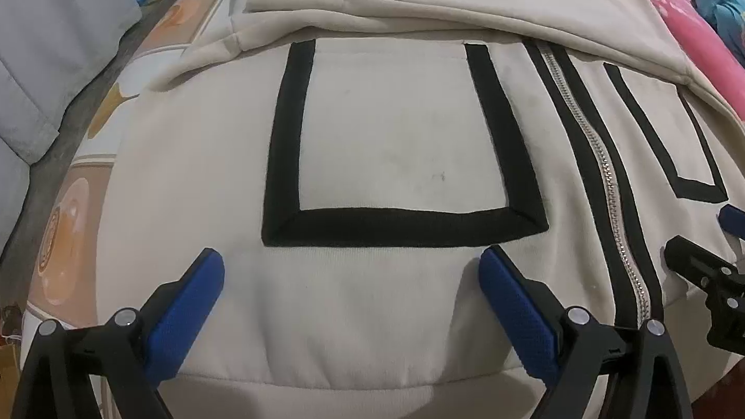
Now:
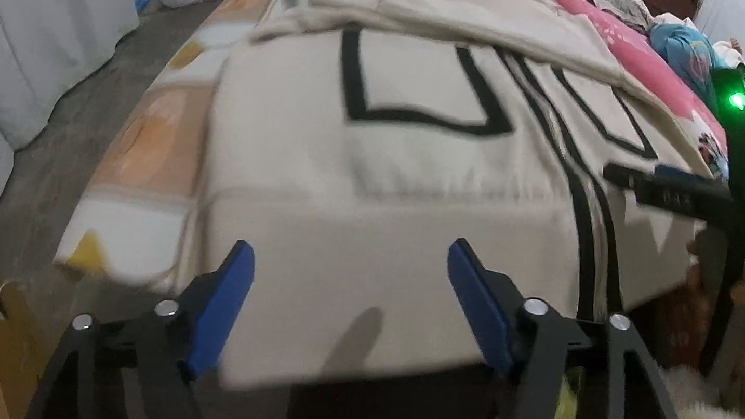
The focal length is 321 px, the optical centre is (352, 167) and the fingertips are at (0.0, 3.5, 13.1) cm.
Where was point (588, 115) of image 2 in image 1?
[655, 148]
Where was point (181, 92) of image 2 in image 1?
[87, 179]
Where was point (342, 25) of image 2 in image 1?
[294, 34]
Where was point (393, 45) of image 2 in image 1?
[367, 60]
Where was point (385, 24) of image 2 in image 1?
[357, 25]
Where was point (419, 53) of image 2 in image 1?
[408, 69]
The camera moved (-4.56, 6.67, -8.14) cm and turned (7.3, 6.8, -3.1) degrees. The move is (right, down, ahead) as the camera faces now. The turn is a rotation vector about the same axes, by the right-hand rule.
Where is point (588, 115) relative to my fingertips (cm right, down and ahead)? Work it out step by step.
Same point in image 1: (655, 148)
Lens distortion: too large to triangulate
Depth by eye: about 24.3 cm
Right of the camera: about 22.7 cm
Down from the camera: about -4.9 cm
From the fingertips = (right, down, depth) - fingertips = (22.7, -4.9, 24.3) - (0.0, 3.5, 13.1) = (22.7, -8.4, 11.2) cm
Between the fingers? no
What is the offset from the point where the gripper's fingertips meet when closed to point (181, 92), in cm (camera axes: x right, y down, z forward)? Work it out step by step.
Same point in image 1: (87, 179)
Lens distortion: too large to triangulate
Depth by eye: about 19.6 cm
Right of the camera: about -11.9 cm
Down from the camera: about -5.2 cm
From the fingertips = (right, down, depth) - fingertips = (-11.9, -5.2, 19.6) - (0.0, 3.5, 13.1) = (-11.9, -8.7, 6.5) cm
Between the fingers? no
